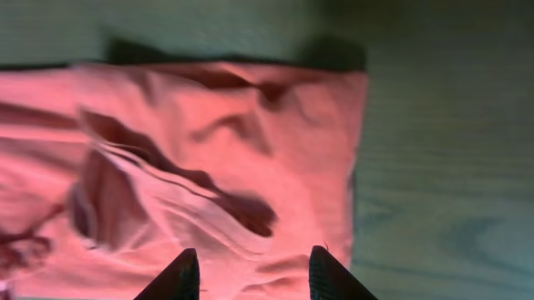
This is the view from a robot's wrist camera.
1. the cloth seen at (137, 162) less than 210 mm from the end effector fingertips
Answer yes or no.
yes
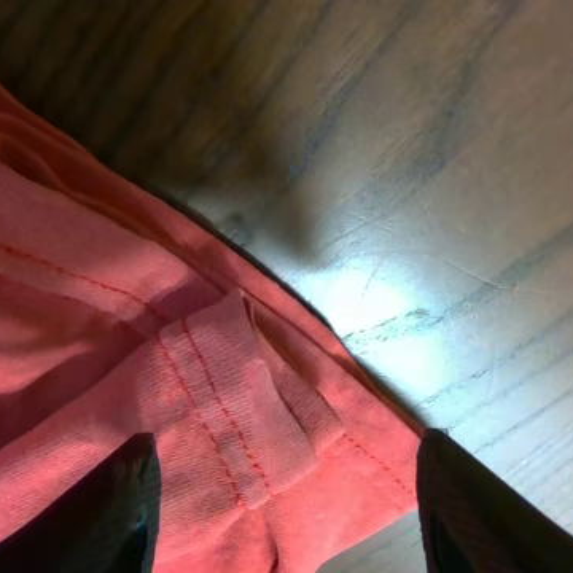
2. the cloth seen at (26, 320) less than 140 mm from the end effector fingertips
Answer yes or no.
yes
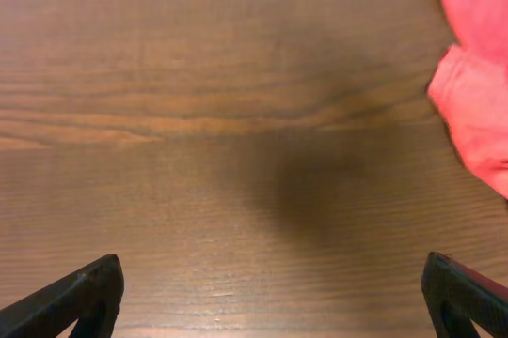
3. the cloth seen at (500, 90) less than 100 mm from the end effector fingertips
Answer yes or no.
no
